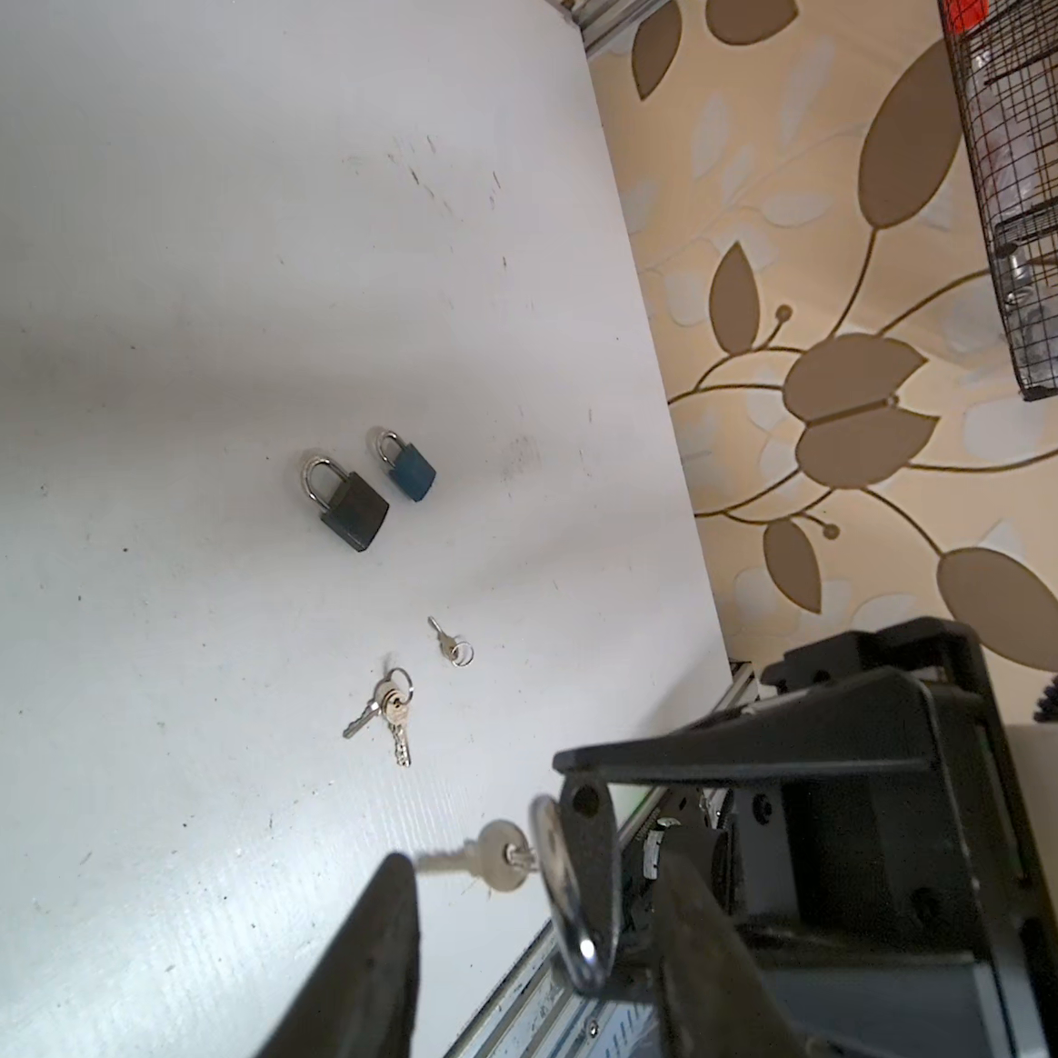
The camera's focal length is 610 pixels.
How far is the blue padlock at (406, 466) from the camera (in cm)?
35.0
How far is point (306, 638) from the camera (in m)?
0.31
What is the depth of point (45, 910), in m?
0.22
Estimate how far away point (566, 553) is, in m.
0.49
